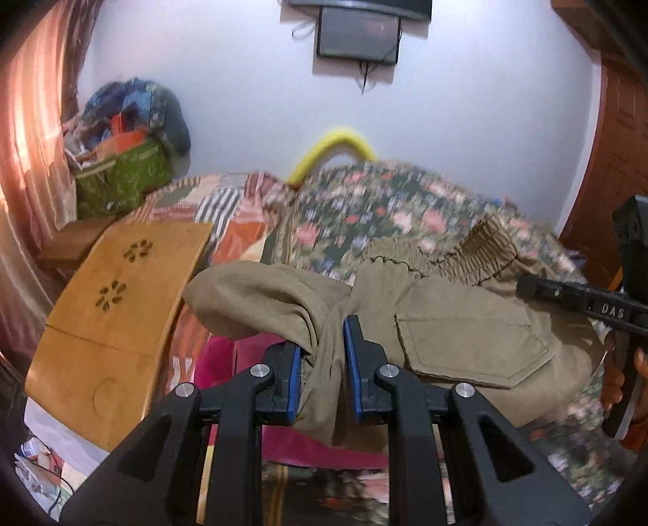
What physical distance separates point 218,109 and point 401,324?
140.7 cm

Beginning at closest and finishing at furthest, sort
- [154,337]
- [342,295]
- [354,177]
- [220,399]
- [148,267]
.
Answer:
[220,399] < [342,295] < [154,337] < [148,267] < [354,177]

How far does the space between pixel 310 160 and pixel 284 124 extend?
9.72 inches

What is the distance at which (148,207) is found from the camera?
0.643m

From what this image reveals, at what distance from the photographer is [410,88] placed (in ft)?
3.414

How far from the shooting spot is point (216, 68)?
3.008 feet

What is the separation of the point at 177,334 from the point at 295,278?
0.324m

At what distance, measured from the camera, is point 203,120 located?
1092mm

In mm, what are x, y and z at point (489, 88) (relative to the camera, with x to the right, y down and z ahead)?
(986, -1031, 971)

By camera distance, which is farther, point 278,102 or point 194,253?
point 278,102

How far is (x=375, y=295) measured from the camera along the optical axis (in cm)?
14.7

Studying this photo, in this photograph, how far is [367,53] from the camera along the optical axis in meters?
0.869

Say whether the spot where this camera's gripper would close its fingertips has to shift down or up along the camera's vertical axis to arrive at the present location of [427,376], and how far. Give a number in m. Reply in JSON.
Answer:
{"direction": "down", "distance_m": 0.023}

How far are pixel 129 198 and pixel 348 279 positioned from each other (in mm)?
1151

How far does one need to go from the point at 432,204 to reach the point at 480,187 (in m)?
1.302

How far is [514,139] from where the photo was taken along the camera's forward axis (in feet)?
3.807

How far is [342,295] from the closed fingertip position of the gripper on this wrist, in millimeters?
22

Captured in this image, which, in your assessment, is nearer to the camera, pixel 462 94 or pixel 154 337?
pixel 154 337

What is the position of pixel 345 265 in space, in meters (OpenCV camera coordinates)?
(0.032, 0.007, 0.395)

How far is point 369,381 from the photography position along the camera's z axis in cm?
7.7

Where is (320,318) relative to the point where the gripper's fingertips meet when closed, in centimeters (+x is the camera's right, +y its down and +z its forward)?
(-0.2, -0.5, -0.6)

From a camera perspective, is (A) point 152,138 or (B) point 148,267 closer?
(B) point 148,267

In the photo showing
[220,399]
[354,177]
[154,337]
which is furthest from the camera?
[354,177]

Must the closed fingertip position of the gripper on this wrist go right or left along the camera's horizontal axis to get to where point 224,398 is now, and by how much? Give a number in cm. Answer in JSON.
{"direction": "left", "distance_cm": 3.3}

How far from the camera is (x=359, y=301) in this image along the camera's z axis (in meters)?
0.140

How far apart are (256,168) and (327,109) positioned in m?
0.512

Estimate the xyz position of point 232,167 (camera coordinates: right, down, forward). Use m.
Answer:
(-0.536, -0.536, 1.294)
